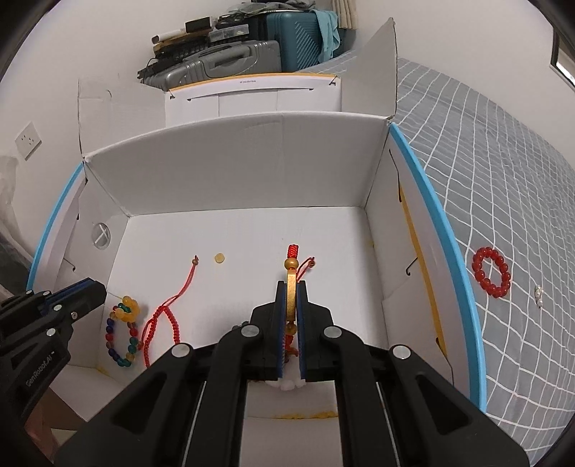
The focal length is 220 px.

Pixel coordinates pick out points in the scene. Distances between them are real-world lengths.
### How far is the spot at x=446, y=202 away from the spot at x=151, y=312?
around 40.8 centimetres

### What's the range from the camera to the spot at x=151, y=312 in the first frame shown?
around 18.7 centimetres

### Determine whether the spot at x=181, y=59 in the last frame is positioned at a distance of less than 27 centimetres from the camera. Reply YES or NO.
NO

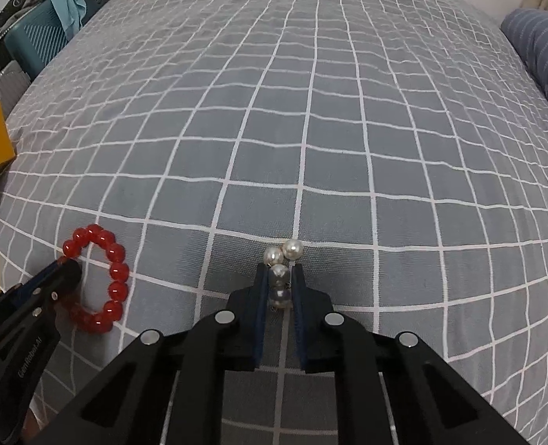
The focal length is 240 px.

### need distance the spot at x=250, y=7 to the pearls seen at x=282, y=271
around 48.3 centimetres

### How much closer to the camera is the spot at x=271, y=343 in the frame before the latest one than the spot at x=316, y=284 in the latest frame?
5.7 centimetres

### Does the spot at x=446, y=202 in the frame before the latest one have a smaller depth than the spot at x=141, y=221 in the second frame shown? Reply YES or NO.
NO

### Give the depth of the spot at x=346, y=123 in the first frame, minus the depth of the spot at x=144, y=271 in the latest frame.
3.0 centimetres

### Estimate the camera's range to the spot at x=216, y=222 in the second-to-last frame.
around 24.7 centimetres

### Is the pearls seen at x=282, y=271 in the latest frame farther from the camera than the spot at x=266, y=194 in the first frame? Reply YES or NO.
NO

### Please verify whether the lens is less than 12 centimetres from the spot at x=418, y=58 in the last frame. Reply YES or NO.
NO

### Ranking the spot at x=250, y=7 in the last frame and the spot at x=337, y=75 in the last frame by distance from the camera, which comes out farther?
the spot at x=250, y=7 in the last frame

